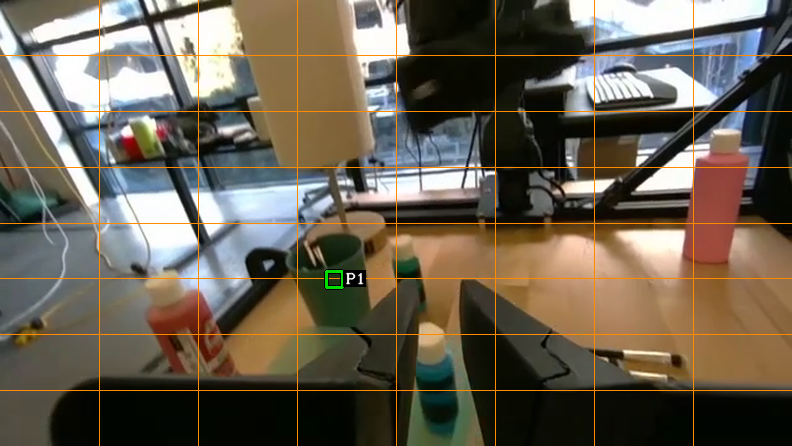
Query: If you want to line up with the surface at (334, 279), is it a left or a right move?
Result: Left for the surface at (334, 279).
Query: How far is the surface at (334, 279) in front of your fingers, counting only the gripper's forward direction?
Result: 27.0 cm more.
